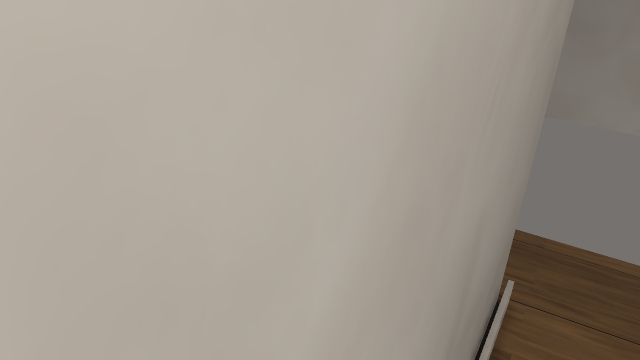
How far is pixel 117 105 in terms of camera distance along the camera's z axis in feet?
0.449

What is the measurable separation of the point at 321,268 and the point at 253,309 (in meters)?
0.068

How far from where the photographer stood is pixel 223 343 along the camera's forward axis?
21.9 cm

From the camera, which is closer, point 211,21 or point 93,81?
point 93,81

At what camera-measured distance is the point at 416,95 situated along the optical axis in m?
0.367

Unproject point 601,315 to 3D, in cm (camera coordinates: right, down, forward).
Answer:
(101.2, 48.7, 187.6)

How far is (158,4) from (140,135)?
36mm

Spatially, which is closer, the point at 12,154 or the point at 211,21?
the point at 12,154

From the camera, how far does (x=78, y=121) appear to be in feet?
0.419

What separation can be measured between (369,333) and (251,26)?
0.312m

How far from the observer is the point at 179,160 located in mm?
164

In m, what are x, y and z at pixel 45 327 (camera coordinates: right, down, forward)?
(-0.071, 0.038, 0.135)

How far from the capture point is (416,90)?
14.33 inches

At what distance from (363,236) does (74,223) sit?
23.2cm

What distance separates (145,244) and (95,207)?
25 millimetres

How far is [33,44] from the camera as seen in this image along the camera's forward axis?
0.112m

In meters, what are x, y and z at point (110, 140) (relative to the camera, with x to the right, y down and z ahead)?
(-0.055, -0.010, 0.138)

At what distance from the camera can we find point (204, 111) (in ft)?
0.553

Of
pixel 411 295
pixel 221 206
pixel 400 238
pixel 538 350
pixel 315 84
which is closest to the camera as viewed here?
pixel 221 206

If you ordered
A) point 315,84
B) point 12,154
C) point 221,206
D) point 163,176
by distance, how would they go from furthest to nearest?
1. point 315,84
2. point 221,206
3. point 163,176
4. point 12,154

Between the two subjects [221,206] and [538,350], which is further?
[538,350]

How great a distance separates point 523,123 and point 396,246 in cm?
75.0

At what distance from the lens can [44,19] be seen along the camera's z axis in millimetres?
113
